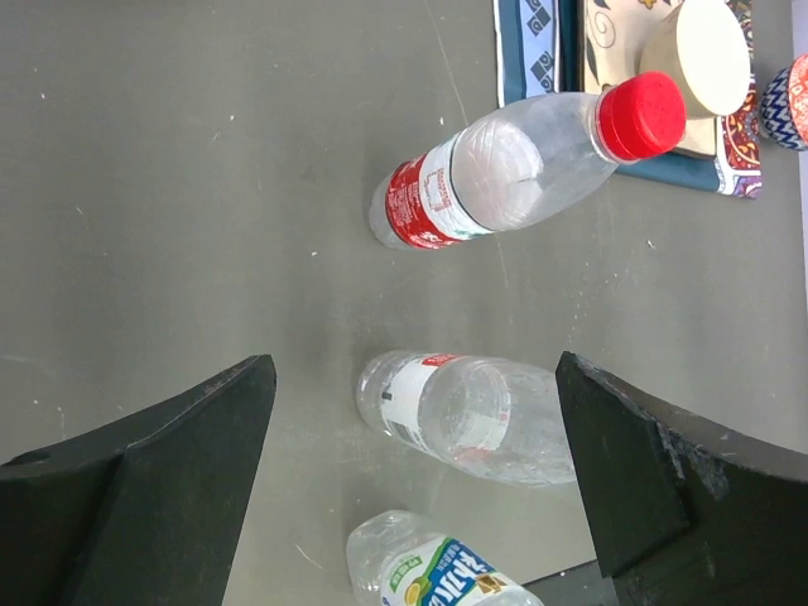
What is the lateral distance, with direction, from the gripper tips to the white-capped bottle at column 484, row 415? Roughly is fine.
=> right 3 centimetres
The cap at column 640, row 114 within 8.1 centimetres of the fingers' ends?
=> no
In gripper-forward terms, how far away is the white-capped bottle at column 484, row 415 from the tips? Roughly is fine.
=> 3 centimetres
